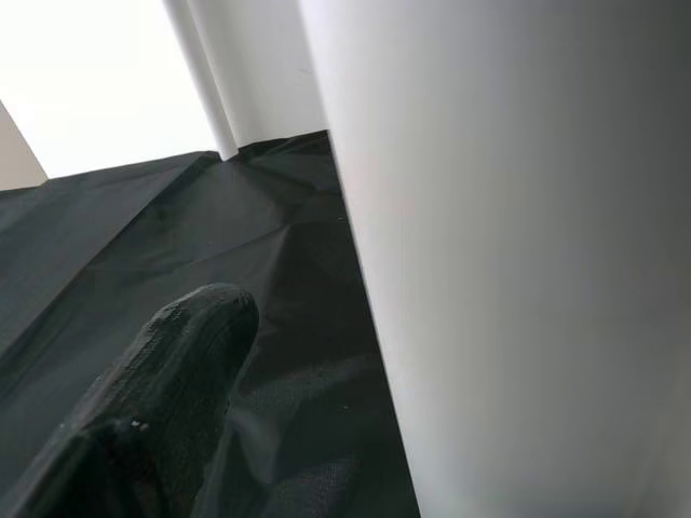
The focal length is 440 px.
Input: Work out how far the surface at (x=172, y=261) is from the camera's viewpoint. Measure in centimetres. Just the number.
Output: 33.7
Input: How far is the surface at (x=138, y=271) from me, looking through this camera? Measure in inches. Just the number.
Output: 13.0
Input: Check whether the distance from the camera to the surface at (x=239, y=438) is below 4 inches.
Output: No.
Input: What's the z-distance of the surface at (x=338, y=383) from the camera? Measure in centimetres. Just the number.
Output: 20.5
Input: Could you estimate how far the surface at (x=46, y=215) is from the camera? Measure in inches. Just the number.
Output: 18.7
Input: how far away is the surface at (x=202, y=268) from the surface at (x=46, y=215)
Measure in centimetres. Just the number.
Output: 27.6
